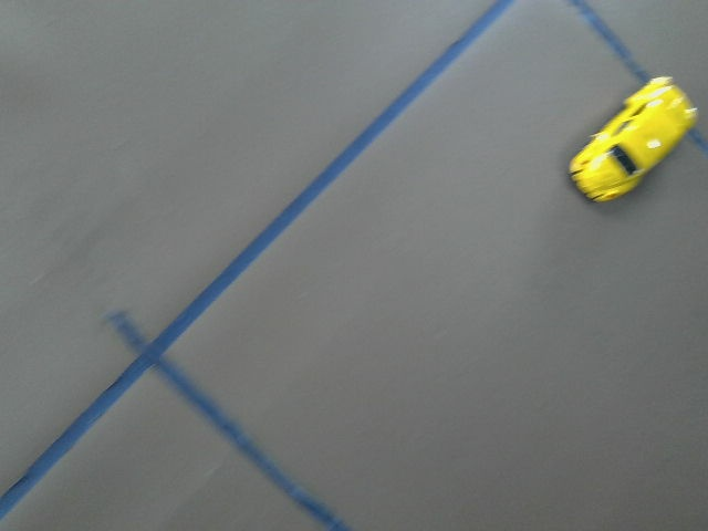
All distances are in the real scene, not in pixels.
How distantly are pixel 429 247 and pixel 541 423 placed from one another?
0.152 meters

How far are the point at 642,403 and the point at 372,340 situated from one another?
0.220 meters

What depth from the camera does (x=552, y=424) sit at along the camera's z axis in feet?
1.233

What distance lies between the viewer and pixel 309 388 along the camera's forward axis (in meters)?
0.339

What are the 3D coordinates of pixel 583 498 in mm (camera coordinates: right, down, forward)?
(167, 168, 375)

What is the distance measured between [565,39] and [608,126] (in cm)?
8.3

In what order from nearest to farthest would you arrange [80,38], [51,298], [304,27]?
[51,298], [80,38], [304,27]

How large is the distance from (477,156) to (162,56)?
0.758 ft

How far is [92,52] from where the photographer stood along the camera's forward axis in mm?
332

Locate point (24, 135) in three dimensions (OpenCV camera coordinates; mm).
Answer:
(-204, -83, 318)

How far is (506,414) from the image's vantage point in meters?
0.369

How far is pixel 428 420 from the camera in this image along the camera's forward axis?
1.165ft

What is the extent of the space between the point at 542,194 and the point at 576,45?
0.130 metres

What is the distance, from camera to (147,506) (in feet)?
1.018

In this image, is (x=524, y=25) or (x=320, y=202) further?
(x=524, y=25)

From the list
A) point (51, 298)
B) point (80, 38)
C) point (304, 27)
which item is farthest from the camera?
point (304, 27)

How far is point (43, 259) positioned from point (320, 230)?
17.2 centimetres

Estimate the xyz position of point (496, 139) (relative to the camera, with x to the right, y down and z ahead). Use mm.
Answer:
(107, -98, 391)

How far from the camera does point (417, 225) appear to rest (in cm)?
36.9

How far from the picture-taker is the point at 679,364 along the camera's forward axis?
406mm

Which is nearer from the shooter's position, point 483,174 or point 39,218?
point 39,218

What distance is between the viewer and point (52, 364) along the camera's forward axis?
307mm

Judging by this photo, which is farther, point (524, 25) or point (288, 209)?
point (524, 25)
